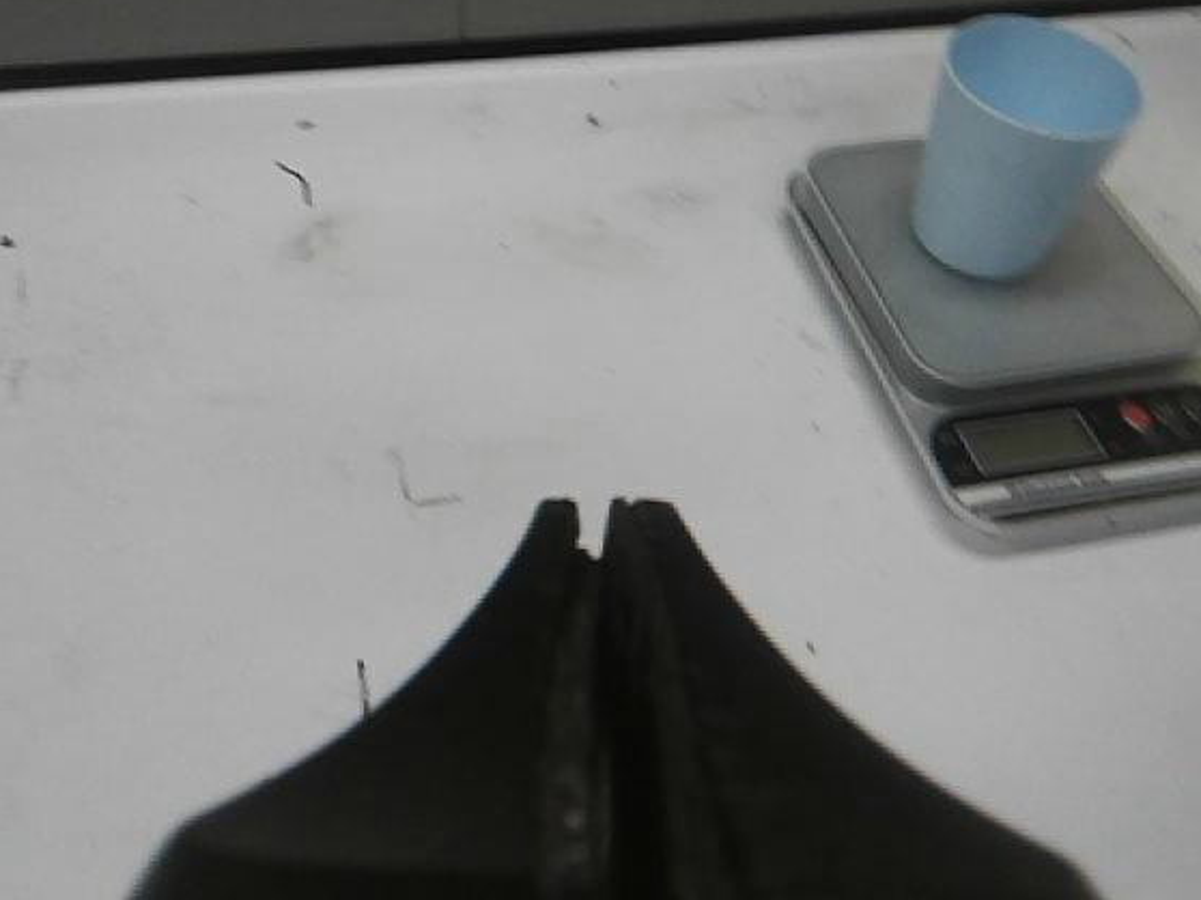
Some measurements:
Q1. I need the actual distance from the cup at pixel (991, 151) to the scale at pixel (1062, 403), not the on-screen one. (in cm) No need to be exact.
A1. 11 centimeters

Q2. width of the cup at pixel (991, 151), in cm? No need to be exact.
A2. 7 centimeters

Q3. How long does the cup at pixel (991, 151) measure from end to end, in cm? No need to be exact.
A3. 10 centimeters

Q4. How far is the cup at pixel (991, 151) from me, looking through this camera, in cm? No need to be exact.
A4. 40 centimeters

